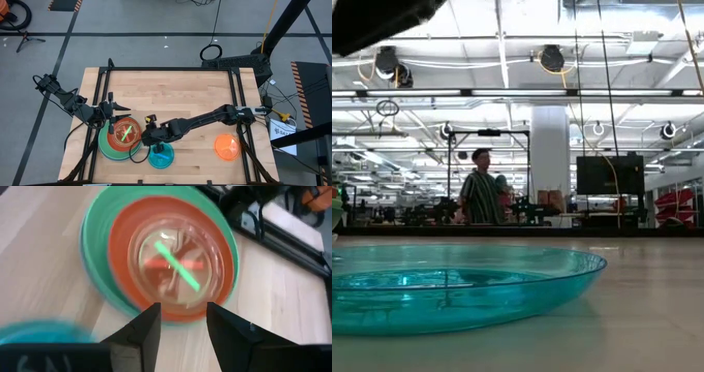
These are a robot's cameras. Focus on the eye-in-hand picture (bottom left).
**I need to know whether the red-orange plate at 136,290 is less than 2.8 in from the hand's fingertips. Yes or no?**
No

